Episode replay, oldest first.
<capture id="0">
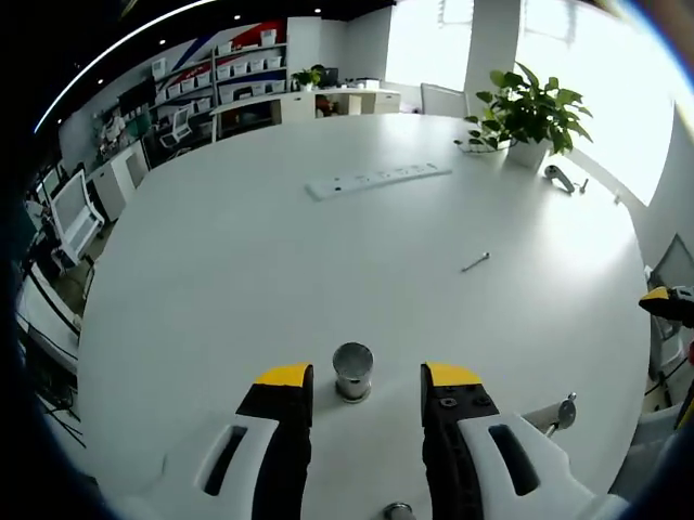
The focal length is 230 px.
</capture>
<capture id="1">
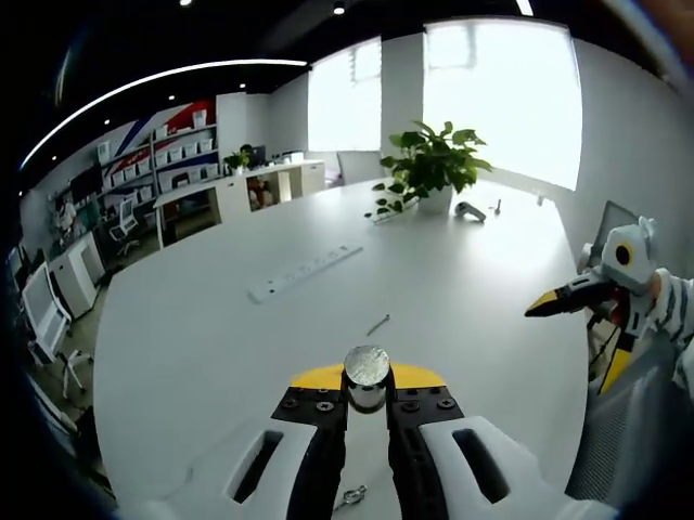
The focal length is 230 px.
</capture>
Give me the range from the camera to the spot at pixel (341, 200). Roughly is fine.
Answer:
Roughly 983 millimetres
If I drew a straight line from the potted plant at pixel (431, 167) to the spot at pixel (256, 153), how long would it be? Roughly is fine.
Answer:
Roughly 3157 millimetres
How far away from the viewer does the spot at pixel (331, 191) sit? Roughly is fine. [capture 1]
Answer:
Roughly 1158 millimetres
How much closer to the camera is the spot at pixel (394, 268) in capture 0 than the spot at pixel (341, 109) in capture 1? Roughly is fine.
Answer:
2706 millimetres
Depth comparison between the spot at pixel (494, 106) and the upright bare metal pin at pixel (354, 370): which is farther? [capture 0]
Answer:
The spot at pixel (494, 106)
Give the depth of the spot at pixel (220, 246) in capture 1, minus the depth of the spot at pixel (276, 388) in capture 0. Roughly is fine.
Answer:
529 millimetres
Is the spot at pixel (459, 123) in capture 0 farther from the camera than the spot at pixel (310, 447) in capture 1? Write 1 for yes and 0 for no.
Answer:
1
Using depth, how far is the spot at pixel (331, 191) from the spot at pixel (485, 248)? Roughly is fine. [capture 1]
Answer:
Roughly 843 millimetres
